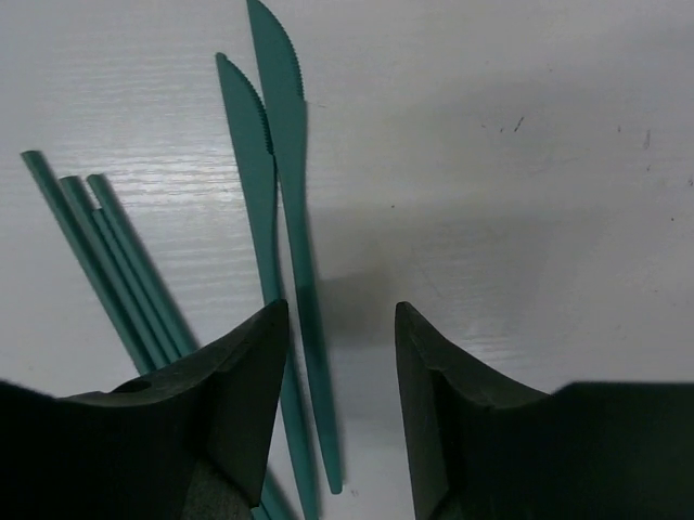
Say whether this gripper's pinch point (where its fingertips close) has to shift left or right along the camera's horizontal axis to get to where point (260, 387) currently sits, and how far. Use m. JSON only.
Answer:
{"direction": "left", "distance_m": 0.018}

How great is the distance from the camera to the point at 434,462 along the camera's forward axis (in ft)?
0.228

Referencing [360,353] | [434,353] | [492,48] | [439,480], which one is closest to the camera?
[439,480]

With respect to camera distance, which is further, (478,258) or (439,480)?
(478,258)

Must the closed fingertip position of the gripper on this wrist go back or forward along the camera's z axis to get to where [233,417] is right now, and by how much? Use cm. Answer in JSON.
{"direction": "back", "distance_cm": 6.5}

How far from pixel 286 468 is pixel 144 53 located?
0.546 feet

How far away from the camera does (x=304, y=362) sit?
166mm

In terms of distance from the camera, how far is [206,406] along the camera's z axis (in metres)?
0.069

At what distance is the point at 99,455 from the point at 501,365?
0.149m

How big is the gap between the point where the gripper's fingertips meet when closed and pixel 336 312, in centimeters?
1.3

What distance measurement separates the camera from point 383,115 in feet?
0.485

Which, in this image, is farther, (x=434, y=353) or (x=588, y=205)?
(x=588, y=205)

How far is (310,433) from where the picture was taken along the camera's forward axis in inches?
6.78

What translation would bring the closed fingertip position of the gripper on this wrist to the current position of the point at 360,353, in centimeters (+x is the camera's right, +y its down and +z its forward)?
(0.7, 1.9, 1.7)

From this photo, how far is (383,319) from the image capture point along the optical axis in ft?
0.535

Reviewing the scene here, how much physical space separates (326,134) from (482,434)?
0.122m

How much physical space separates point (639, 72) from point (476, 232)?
7.7 cm

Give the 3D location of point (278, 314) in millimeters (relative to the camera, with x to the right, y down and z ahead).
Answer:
(-24, 18, 130)

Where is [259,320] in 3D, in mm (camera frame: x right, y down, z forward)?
(-28, 18, 121)

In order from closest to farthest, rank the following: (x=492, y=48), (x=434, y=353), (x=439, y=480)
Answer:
(x=439, y=480)
(x=434, y=353)
(x=492, y=48)

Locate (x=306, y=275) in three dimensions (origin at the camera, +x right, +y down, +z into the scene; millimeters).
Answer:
(-19, 7, 158)

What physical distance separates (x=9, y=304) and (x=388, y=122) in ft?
0.521

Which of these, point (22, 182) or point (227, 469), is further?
point (22, 182)

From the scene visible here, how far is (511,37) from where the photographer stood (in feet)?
0.468

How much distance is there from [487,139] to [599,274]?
67 mm

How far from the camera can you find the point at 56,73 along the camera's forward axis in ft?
0.473

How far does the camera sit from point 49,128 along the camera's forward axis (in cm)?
14.8
